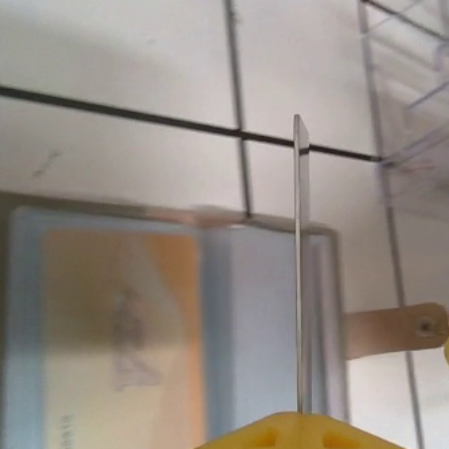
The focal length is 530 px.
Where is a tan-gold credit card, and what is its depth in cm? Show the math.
Location: (121, 291)
Edge pixels: (44, 378), (200, 374)
Span in pixels = √((200 − 44)² + (378 − 374)²) = 156 px
True span ≈ 5.1 cm
Distance from the camera = focal length × true span ÷ span in pixels = 530 × 5.1 ÷ 156 = 17.3 cm
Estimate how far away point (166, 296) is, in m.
0.183
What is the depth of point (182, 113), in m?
0.211
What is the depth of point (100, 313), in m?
0.166
